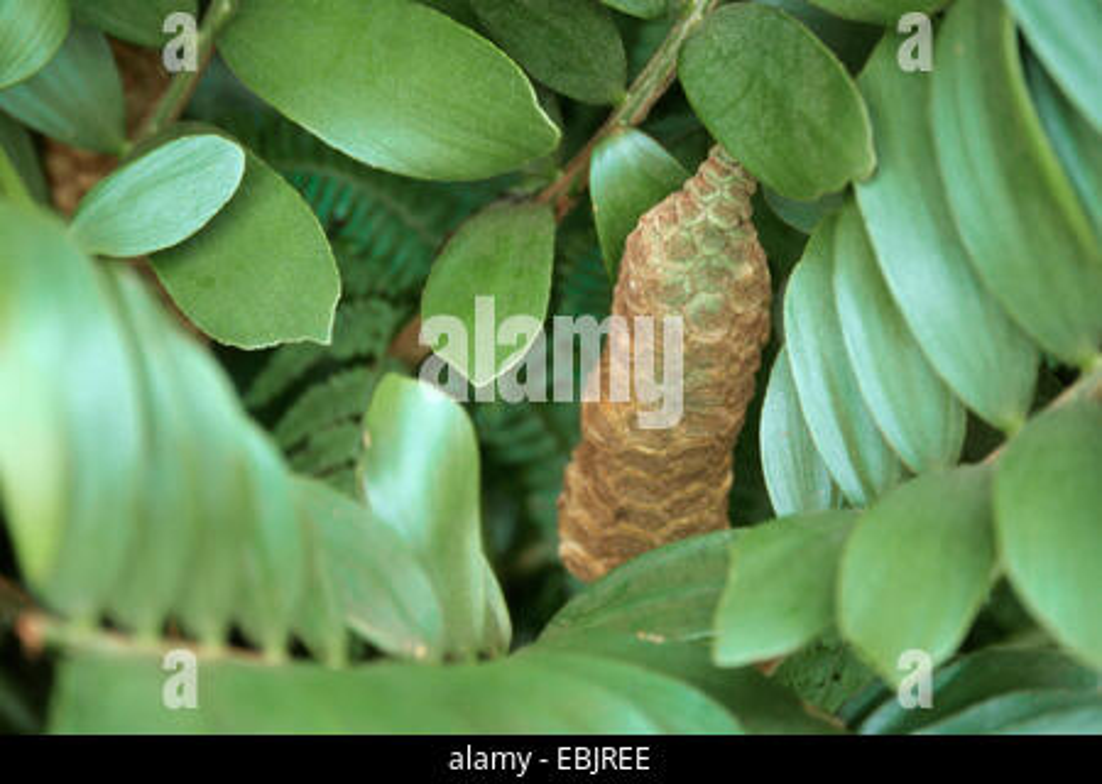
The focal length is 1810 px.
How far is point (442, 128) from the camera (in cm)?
58.4
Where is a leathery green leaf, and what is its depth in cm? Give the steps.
Location: (936, 256)
Edges: (868, 69), (1000, 427)
Span in pixels = sqrt((1000 - 868)^2 + (427 - 69)^2) = 382 px
Actual span: about 11.3 cm
Distance = focal length * actual span / span in pixels = 1810 * 11.3 / 382 = 53.5 cm
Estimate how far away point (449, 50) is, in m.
0.579
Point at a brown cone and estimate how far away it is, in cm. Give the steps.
Location: (716, 378)
Edges: (593, 579), (730, 162)
Span in pixels = sqrt((730 - 593)^2 + (579 - 162)^2) = 439 px
Actual span: about 14.8 cm
Distance = focal length * actual span / span in pixels = 1810 * 14.8 / 439 = 61.0 cm
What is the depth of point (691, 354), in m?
0.601
